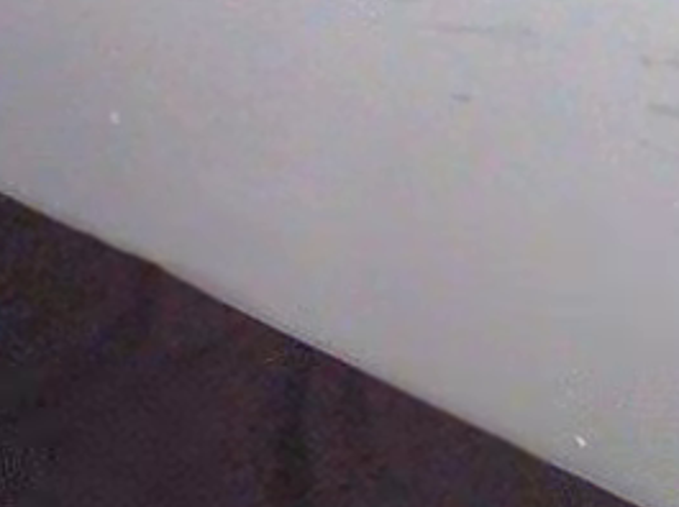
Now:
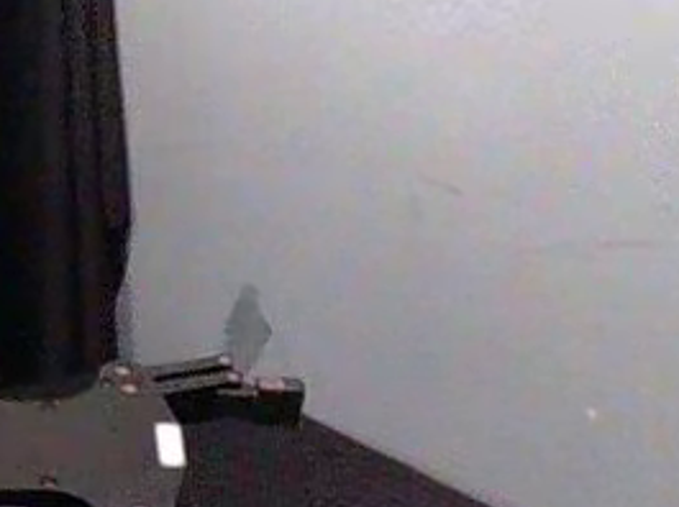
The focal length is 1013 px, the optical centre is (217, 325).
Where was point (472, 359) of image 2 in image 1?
[14, 68]
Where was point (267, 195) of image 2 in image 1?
out of view
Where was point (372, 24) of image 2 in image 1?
out of view
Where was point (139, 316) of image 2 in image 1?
out of view
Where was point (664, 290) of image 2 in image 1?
out of view
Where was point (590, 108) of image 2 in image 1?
out of view
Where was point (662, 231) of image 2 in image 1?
out of view
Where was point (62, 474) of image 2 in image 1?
out of view
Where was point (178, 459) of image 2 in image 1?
out of view
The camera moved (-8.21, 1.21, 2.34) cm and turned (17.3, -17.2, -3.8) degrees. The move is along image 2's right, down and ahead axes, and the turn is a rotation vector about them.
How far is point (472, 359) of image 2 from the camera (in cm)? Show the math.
Match in image 1: (14, 68)
Lens distortion: small
With the camera's turn undone = (14, 68) rotated by (-17.3, 17.2, 3.8) degrees = (331, 380)
Parallax in x = 331 - 472 = -141 px
Pixels from centre = 331 - 217 = 114 px
Depth = (focal length × move right - pixels from centre × move ahead) / parallax = (1013 × (-8.21) - 114 × 2.34) / (-141) = (-8316.73 - 266.76) / (-141) = -8583.49 / (-141) = 60.9 cm
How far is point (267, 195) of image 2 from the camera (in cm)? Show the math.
Match in image 1: out of view, so can't triangulate
Estimated depth ≈ 77.1 cm
